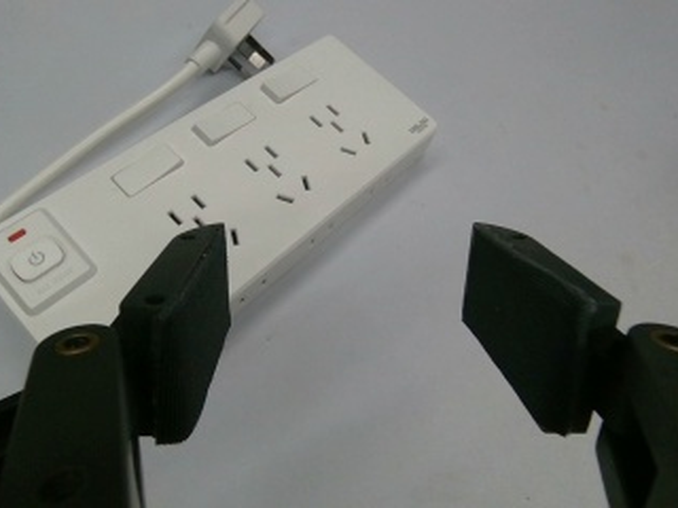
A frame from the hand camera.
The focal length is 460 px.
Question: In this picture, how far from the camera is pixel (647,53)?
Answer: roughly 36.7 centimeters

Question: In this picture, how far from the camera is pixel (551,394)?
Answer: roughly 8.2 centimeters

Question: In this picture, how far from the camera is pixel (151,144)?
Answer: roughly 20.5 centimeters

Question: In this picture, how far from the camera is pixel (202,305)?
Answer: roughly 8.5 centimeters

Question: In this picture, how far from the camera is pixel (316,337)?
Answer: roughly 21.0 centimeters

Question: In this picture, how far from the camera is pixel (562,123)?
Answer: roughly 30.9 centimeters

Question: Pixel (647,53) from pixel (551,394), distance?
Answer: roughly 39.3 centimeters

